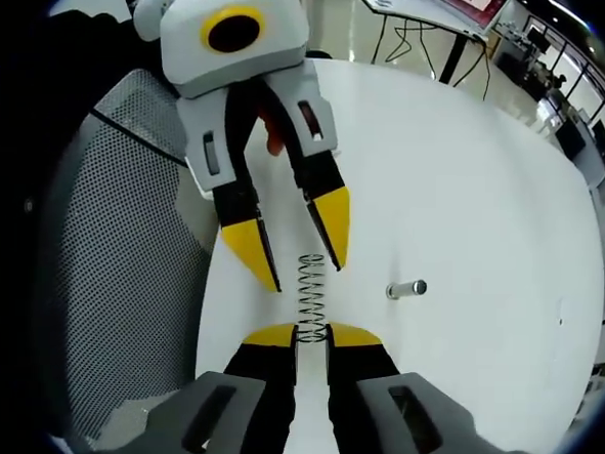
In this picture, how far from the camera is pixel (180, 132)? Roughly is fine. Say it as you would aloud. nineteen centimetres
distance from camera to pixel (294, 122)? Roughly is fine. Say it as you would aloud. eleven centimetres
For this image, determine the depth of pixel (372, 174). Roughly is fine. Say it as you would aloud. twenty-four centimetres
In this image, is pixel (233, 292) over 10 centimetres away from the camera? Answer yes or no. yes
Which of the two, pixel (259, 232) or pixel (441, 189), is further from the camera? pixel (441, 189)
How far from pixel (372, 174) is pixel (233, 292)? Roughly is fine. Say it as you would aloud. twenty centimetres
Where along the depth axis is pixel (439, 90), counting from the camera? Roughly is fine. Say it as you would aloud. thirty-one centimetres
